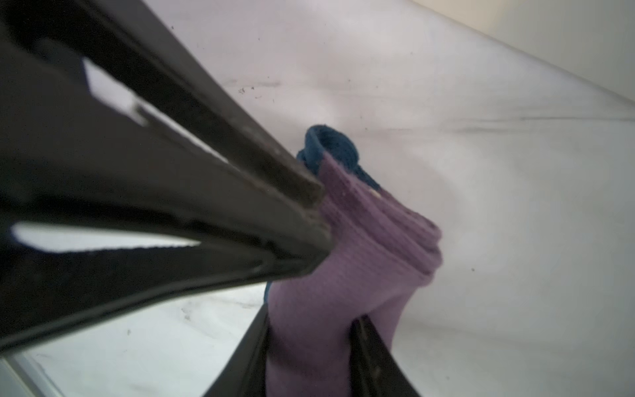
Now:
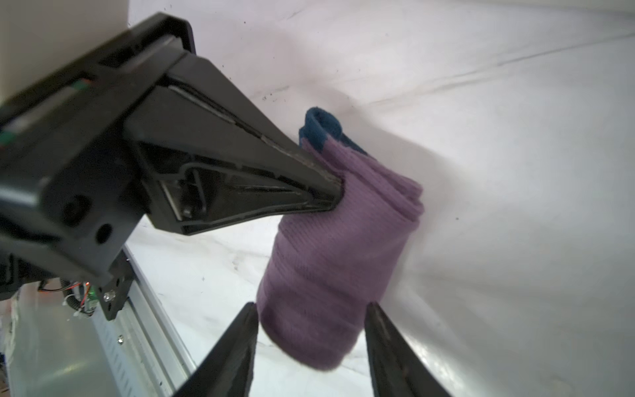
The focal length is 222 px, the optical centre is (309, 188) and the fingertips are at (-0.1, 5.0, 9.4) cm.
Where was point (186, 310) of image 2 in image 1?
[95, 377]
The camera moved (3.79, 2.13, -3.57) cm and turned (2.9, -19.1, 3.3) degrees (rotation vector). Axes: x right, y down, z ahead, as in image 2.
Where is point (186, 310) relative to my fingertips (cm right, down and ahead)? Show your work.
Same point in image 1: (95, 377)
Lens distortion: small
With the camera's turn undone = (95, 377) rotated by (-2.9, 19.1, -3.3) degrees = (210, 363)
Disparity in y = 363 - 310 = 53 px
Pixels from centre = 363 - 188 = 175 px
Depth = (focal length * move down - pixels from centre * move ahead) / disparity = (222 * 2.13 - 175 * (-3.57)) / 53 = (472.86 - (-624.75)) / 53 = 1097.61 / 53 = 20.7 cm
Right of the camera ~ -11.5 cm
Down from the camera ~ 10.6 cm
From the fingertips = (right, down, depth) - fingertips = (-11.5, 10.6, 20.7) - (-0.1, 5.0, 9.4) = (-11.4, 5.6, 11.3) cm
Would closing now pinch that exact spot? no
